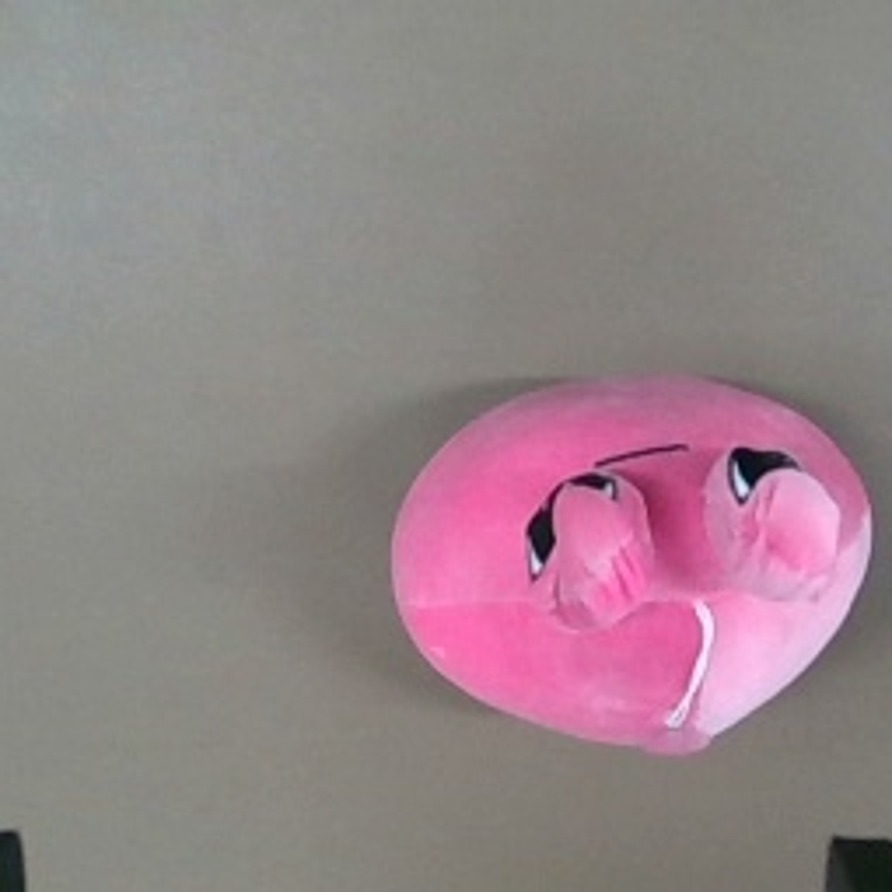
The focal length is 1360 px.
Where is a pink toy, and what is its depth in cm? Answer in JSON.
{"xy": [627, 557], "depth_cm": 43.3}
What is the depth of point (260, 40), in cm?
59.4
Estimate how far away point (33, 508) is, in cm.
61.4
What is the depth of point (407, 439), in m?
0.62
